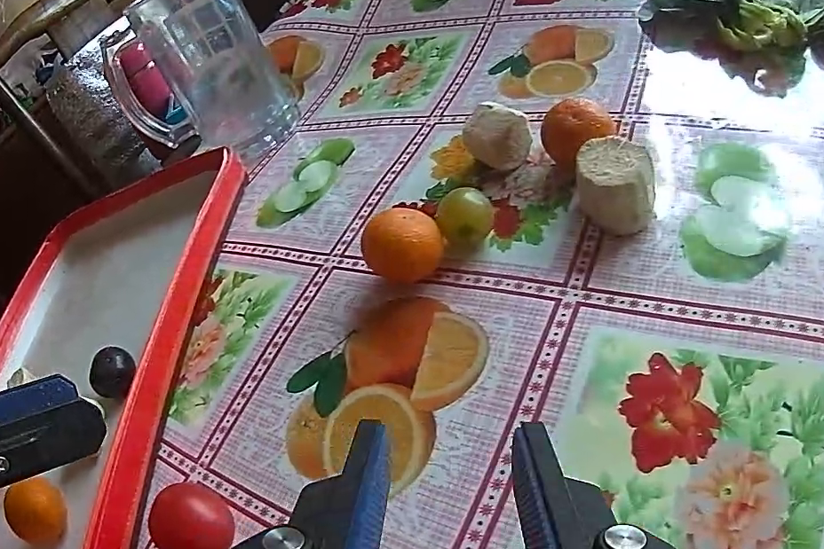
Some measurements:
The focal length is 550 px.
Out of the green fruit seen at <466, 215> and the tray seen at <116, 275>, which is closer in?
the green fruit
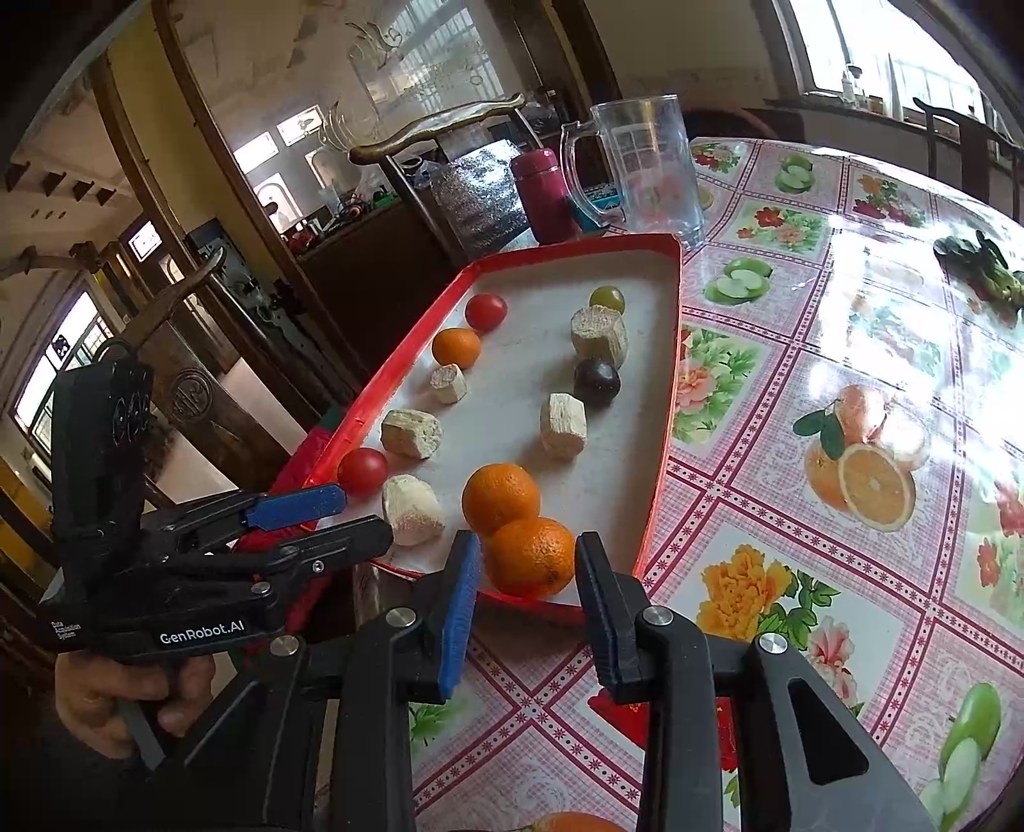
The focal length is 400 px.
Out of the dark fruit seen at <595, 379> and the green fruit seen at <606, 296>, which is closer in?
the dark fruit
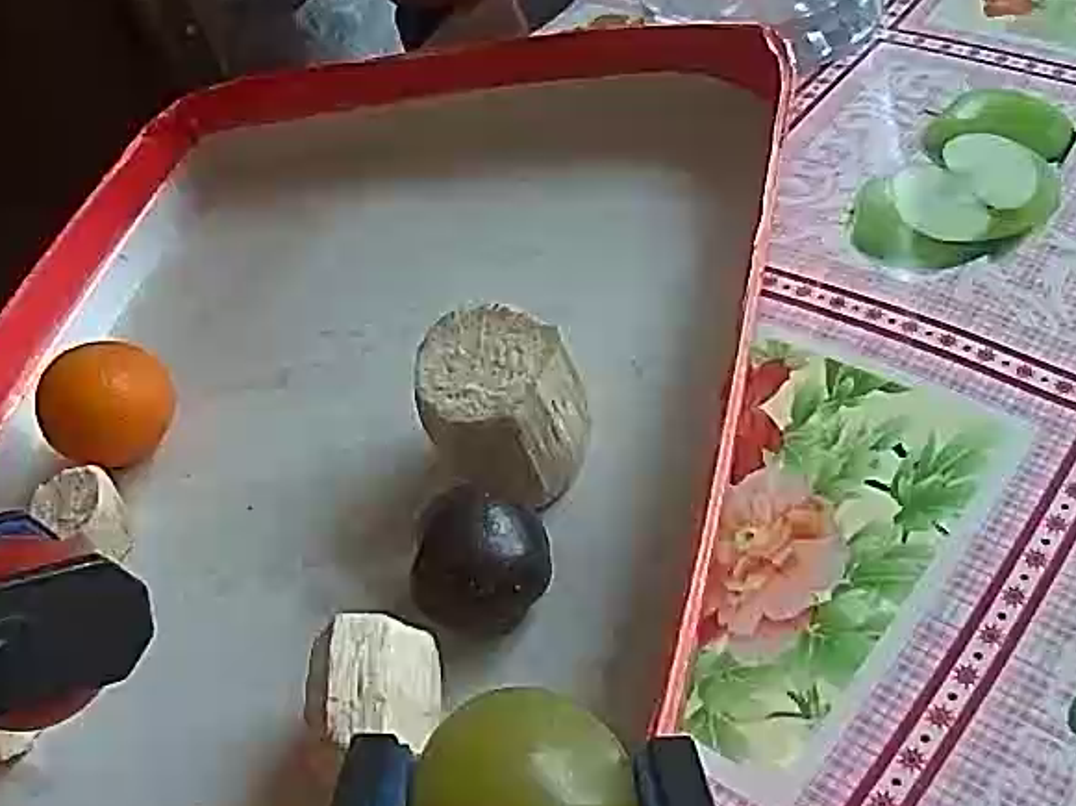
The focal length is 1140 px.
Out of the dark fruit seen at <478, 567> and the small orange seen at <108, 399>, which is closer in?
the dark fruit
